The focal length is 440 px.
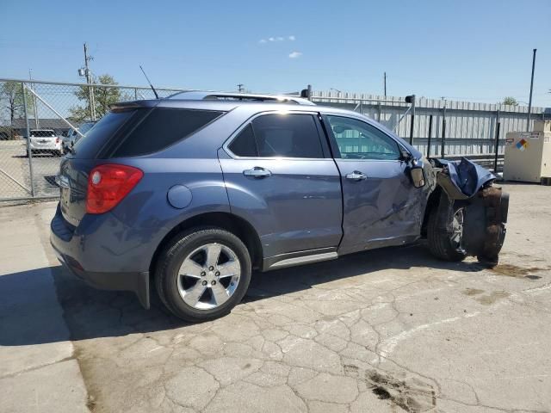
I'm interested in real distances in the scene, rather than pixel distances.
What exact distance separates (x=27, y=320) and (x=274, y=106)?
113 inches

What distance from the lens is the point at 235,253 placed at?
146 inches

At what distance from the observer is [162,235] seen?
3.35 m

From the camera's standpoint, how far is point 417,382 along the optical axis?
2.85 meters

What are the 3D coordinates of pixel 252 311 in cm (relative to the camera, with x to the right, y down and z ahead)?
(-21, 94, 397)

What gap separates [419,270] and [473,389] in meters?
2.41

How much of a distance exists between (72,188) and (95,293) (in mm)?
1280

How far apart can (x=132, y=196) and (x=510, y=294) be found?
3.69m

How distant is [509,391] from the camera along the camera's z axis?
2.76 meters

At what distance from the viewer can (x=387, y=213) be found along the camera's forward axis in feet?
15.4

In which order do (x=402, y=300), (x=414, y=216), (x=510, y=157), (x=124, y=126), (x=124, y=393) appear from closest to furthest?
1. (x=124, y=393)
2. (x=124, y=126)
3. (x=402, y=300)
4. (x=414, y=216)
5. (x=510, y=157)

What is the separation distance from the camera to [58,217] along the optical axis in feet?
13.0

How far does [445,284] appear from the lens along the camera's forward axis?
15.3 feet

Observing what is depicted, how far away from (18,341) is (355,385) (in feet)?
8.43

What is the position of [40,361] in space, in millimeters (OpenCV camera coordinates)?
(-1659, 1099, 3119)

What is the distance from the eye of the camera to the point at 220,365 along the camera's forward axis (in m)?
3.05

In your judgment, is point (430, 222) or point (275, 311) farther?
point (430, 222)

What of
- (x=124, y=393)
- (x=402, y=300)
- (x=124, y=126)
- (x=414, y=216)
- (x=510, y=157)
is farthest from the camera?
(x=510, y=157)

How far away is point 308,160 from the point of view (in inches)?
162

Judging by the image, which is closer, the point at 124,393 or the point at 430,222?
the point at 124,393

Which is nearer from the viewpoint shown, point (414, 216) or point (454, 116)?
point (414, 216)

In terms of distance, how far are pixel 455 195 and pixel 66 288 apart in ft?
14.3

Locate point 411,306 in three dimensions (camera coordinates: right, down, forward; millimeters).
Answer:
(1245, 921, 4051)
